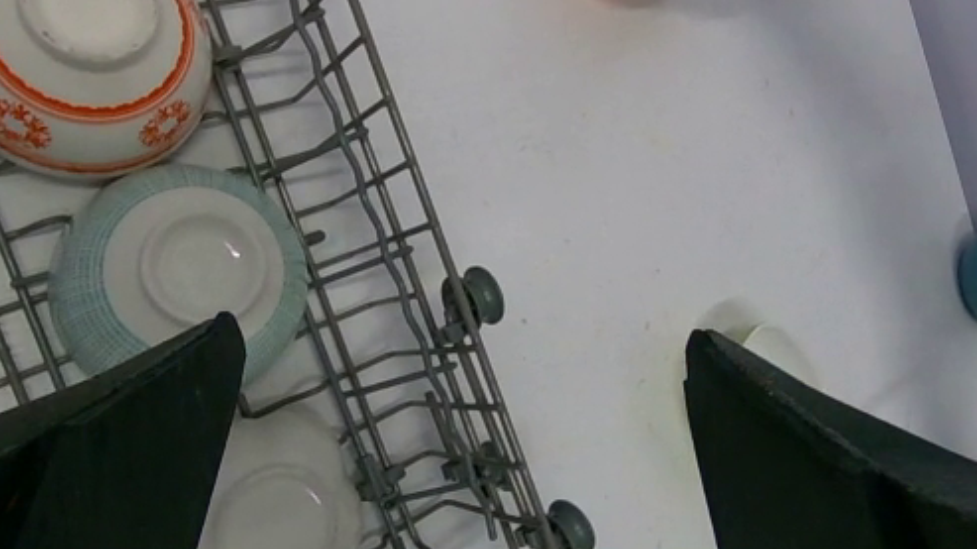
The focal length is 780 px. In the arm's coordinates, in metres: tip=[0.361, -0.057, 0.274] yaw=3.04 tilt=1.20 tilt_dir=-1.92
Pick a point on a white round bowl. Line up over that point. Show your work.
White round bowl: at (70, 56)
Going straight down, the gripper lands at: (179, 398)
Gap right in the picture: about -0.069 m
Gap up in the picture: about 0.122 m
Picture right, in the arm's axes = (cos(yaw), sin(yaw)) = (cos(3.04), sin(3.04)) = (-0.995, 0.101)
Picture up, in the arm's axes = (-sin(yaw), cos(yaw)) = (-0.101, -0.995)
Move = gap right * picture right + gap up * picture up = -0.069 * (-0.995, 0.101) + 0.122 * (-0.101, -0.995) = (0.056, -0.128) m
New position = tip + move = (0.361, -0.057) + (0.056, -0.128) = (0.417, -0.185) m
Length of the move = sqrt(0.056^2 + (-0.128)^2) = 0.140 m
Lined up to begin with (within 0.02 m)? 0.140 >= 0.02, so no
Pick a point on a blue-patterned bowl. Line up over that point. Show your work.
Blue-patterned bowl: at (181, 244)
Going straight down, the gripper lands at: (179, 398)
Gap right in the picture: about -0.019 m
Gap up in the picture: about 0.057 m
Picture right, in the arm's axes = (cos(yaw), sin(yaw)) = (cos(3.04), sin(3.04)) = (-0.995, 0.101)
Picture up, in the arm's axes = (-sin(yaw), cos(yaw)) = (-0.101, -0.995)
Move = gap right * picture right + gap up * picture up = -0.019 * (-0.995, 0.101) + 0.057 * (-0.101, -0.995) = (0.013, -0.059) m
New position = tip + move = (0.361, -0.057) + (0.013, -0.059) = (0.374, -0.116) m
Length of the move = sqrt(0.013^2 + (-0.059)^2) = 0.060 m
Lined up to begin with (within 0.02 m)? 0.060 >= 0.02, so no
